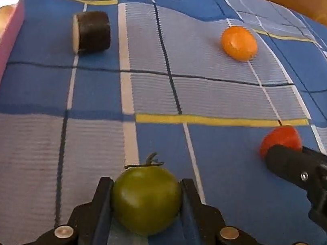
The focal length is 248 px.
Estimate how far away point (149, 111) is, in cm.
17.0
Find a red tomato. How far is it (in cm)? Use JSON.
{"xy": [280, 139], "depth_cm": 14.8}
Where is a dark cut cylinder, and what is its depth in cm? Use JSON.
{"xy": [91, 31], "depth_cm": 17.7}
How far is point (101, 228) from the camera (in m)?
0.087
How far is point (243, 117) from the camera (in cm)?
18.5
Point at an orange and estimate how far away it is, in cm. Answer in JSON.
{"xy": [240, 43], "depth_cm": 22.3}
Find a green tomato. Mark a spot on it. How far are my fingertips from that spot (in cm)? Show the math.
Where the fingertips would meet: at (144, 184), depth ≈ 13.1 cm
Green tomato: at (146, 204), depth ≈ 10.2 cm
Forward = object depth - fingertip depth = 10.2 - 13.1 = -2.9 cm
Right of the fingertips ≈ 0.1 cm
Down from the fingertips ≈ 0.2 cm
Straight-line distance = sqrt(forward^2 + right^2 + down^2) = sqrt((-2.9)^2 + 0.1^2 + 0.2^2) = 2.9 cm
